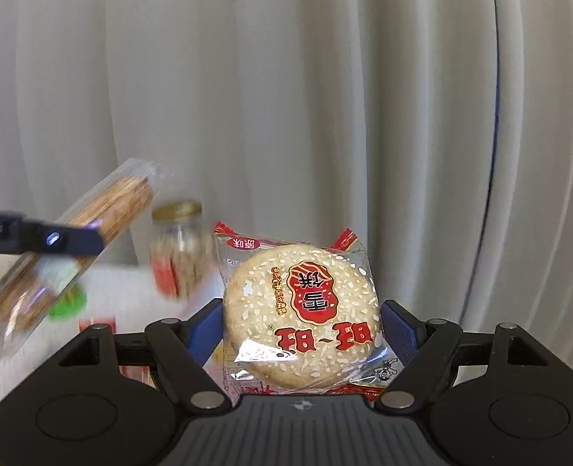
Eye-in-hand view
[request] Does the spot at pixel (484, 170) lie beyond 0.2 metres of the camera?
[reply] yes
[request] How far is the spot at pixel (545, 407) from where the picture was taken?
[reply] 0.041 metres
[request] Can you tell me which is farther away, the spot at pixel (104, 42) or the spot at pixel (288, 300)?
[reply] the spot at pixel (104, 42)
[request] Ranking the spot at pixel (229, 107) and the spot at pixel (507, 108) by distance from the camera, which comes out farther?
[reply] the spot at pixel (229, 107)
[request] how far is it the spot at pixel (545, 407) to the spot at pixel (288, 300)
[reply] 0.094 metres
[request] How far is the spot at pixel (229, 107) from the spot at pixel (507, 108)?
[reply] 0.406 metres
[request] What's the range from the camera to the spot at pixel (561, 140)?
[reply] 0.337 metres
